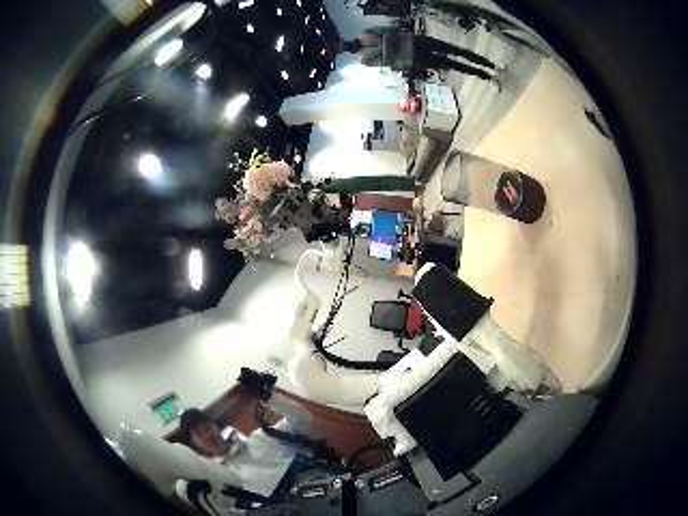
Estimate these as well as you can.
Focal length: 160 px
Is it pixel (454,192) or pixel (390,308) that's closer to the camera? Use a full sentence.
In the depth comparison of pixel (454,192) and pixel (390,308), the closer one is pixel (454,192).

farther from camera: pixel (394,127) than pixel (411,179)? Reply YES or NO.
YES

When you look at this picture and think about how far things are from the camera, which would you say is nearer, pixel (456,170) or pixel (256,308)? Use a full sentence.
Depth-wise, of pixel (456,170) and pixel (256,308), the nearer is pixel (456,170).

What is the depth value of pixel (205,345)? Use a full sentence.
Pixel (205,345) is at a depth of 1.5 meters.

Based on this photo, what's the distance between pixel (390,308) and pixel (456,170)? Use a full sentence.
A straight line from pixel (390,308) to pixel (456,170) would be 2.2 meters long.

